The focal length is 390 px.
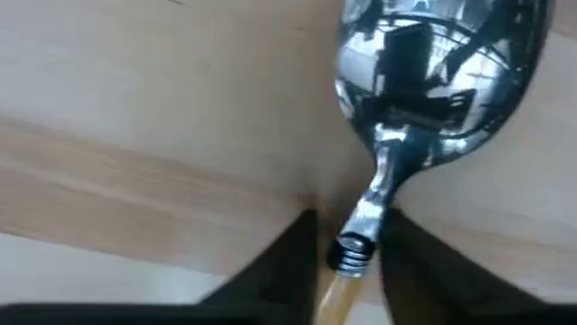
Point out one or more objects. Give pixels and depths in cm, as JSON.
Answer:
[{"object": "spoon", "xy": [438, 55], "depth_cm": 7.2}]

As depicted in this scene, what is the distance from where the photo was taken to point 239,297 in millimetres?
62

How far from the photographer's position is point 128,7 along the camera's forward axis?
0.08m

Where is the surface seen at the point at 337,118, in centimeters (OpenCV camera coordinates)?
(1.2, -1.0, 9.2)

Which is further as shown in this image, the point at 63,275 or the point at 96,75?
the point at 63,275

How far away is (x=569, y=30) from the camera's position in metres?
0.08

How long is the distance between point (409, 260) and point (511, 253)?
56mm

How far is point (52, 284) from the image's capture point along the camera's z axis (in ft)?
0.36

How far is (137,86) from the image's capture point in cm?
8.7

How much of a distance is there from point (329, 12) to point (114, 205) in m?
0.07

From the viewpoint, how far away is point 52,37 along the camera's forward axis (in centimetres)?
8.3

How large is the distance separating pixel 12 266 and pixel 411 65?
4.46 inches

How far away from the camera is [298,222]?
3.75 inches

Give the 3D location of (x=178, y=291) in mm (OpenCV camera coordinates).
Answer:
(-31, 37, 113)

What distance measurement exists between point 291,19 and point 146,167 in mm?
49

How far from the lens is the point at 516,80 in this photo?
7.4 cm

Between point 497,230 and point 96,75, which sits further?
point 497,230

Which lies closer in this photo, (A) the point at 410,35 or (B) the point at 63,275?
(A) the point at 410,35
